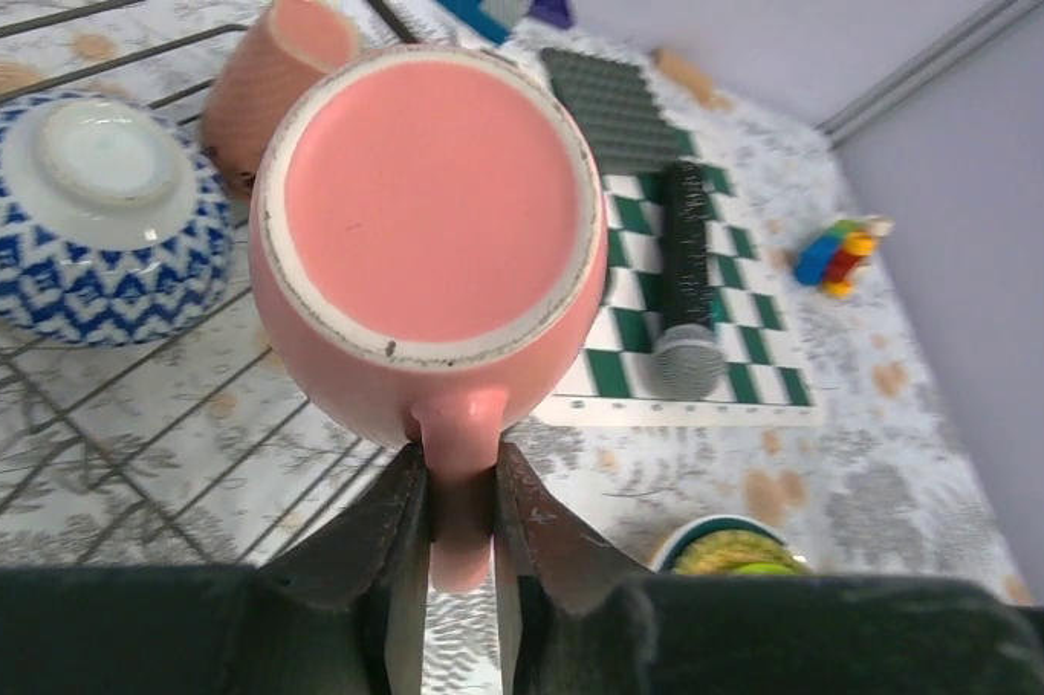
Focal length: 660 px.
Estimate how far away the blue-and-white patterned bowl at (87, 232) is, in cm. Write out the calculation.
Physical size: about 10.0 cm
Edges: (82, 344), (90, 92)
Size in the image = sqrt((90 - 82)^2 + (344 - 92)^2) = 252 px
Depth = focal length * physical size / size in the image = 660 * 10.0 / 252 = 26.2 cm
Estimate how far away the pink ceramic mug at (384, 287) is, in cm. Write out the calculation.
Physical size: about 5.8 cm
Edges: (252, 231), (568, 365)
Size in the image = sqrt((568 - 252)^2 + (365 - 231)^2) = 343 px
Depth = focal length * physical size / size in the image = 660 * 5.8 / 343 = 11.2 cm
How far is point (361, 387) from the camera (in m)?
0.11
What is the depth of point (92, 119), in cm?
25.4
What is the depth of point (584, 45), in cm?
62.4
